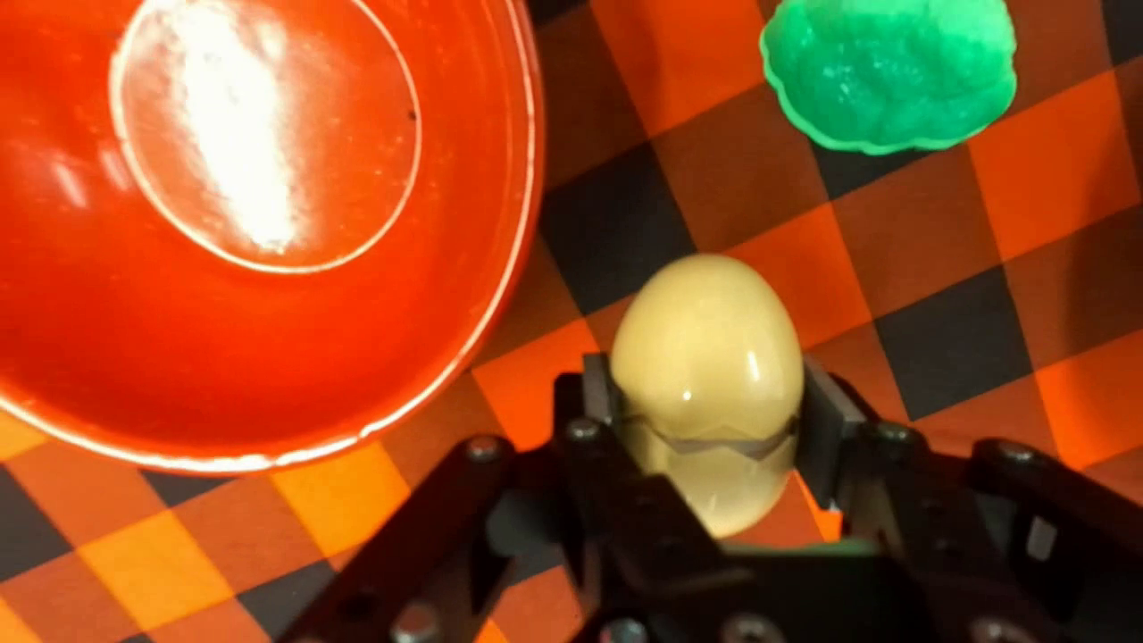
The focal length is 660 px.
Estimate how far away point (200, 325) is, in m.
0.193
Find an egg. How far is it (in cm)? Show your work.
Position in the image: (710, 340)
Edge pixels: (685, 257), (739, 532)
Size in pixels = sqrt((739 - 685)^2 + (532 - 257)^2) = 280 px
Physical size: about 6.4 cm
Depth = focal length * physical size / size in pixels = 660 * 6.4 / 280 = 15.1 cm
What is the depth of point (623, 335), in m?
0.155
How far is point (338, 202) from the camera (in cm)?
19.6
